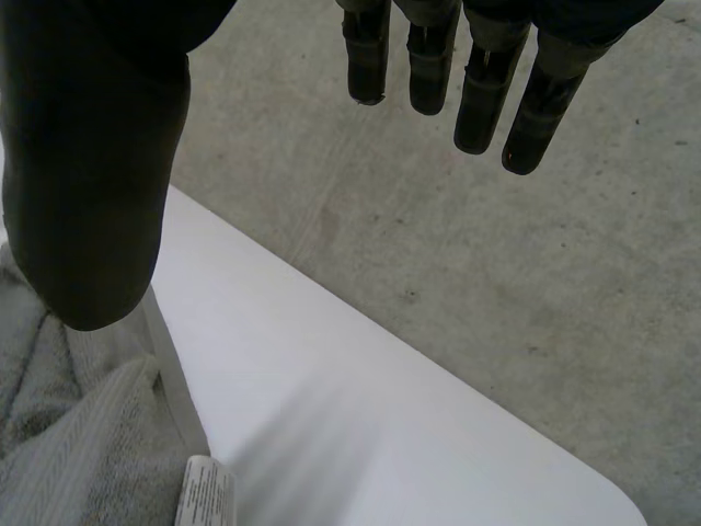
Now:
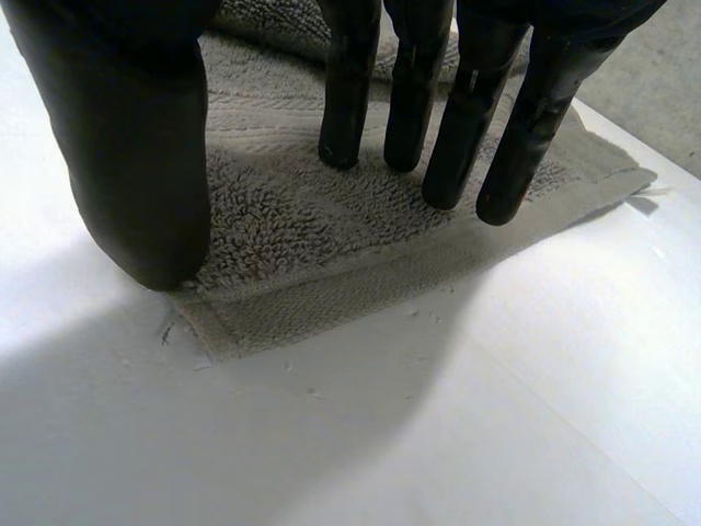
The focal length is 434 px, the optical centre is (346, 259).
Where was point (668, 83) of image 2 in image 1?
[467, 338]
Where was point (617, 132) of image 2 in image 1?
[439, 373]
